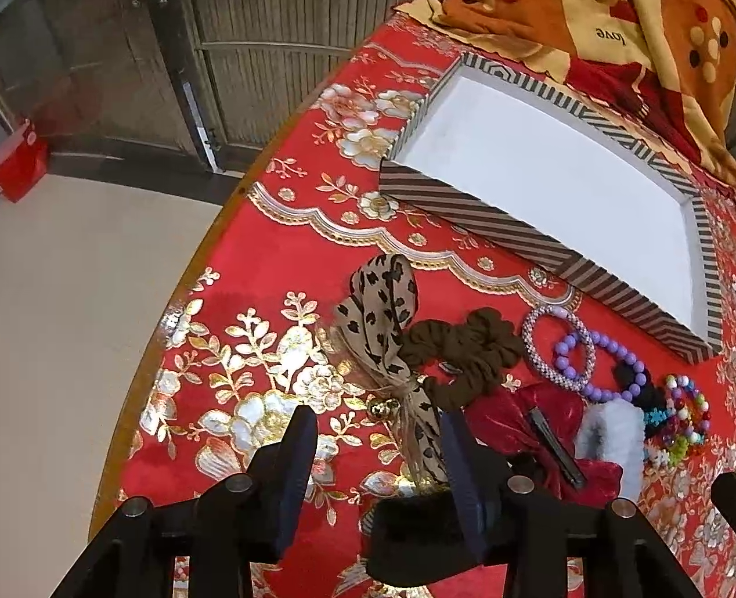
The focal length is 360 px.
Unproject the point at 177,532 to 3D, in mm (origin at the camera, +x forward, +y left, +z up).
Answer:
(60, 44, -52)

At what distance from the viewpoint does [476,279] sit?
24.0 centimetres

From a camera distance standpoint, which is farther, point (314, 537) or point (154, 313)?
point (154, 313)

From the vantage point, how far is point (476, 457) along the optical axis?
0.280 ft

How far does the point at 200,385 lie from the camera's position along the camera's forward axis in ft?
0.640

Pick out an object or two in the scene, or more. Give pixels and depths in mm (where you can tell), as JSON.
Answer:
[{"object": "leopard-print fabric bow", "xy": [381, 312], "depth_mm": 183}, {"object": "orange patterned cloth", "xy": [613, 11]}]

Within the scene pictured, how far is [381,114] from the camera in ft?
1.003

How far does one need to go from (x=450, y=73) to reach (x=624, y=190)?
0.713ft

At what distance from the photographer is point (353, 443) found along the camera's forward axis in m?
0.192

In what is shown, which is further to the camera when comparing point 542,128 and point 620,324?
point 542,128

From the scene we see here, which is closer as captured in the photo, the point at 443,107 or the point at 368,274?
the point at 368,274

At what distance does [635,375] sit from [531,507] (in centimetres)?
21.4

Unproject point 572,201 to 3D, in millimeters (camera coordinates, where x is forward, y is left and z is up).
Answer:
(279, -183, 92)

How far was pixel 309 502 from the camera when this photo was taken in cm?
17.6

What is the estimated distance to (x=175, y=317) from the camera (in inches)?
8.06

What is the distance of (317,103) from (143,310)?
3.610 feet

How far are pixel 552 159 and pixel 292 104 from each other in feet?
2.950

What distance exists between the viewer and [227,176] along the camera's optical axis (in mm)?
1287
